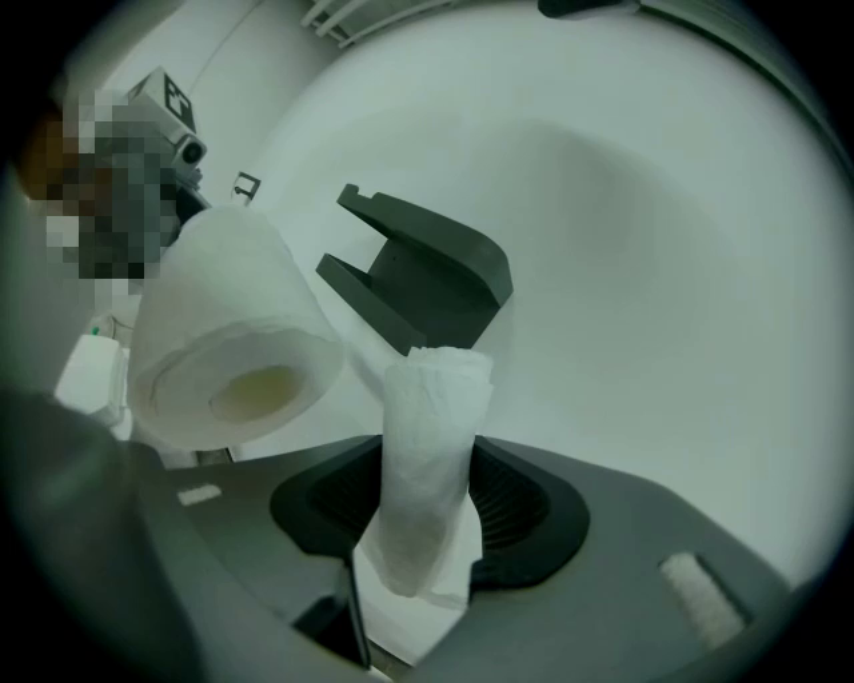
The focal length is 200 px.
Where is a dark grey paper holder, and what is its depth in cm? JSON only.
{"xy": [437, 283], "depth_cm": 20.9}
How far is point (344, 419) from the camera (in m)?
0.266
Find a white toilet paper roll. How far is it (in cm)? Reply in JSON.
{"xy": [437, 395], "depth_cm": 7.8}
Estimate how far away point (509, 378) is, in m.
0.173
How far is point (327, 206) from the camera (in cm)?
31.1
